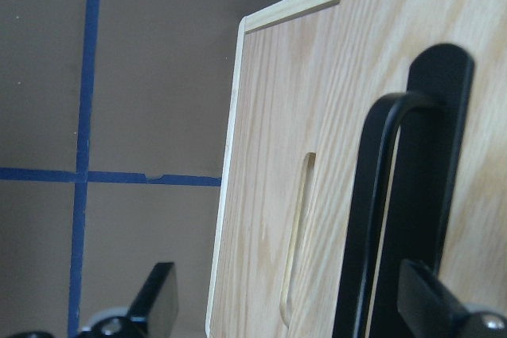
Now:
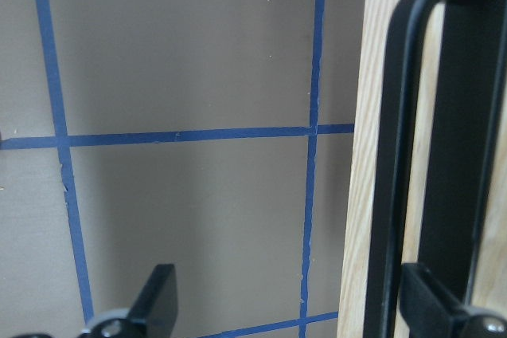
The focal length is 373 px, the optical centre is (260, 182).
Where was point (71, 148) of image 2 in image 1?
out of view
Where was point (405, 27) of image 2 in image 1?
moved
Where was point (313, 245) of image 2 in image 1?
[83, 315]
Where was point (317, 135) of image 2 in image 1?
[88, 183]
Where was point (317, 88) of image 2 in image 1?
[87, 127]
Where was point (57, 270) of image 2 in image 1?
out of view
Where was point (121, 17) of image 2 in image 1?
out of view
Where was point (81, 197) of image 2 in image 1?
out of view
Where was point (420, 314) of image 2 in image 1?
on the gripper
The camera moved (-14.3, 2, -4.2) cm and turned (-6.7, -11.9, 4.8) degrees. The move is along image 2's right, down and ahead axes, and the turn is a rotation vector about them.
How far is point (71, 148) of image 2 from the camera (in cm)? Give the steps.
Match in image 1: out of view, so can't triangulate
Depth ~ 33.1 cm
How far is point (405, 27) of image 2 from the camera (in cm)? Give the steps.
Match in image 1: it moved, so can't triangulate
Depth ~ 11.8 cm
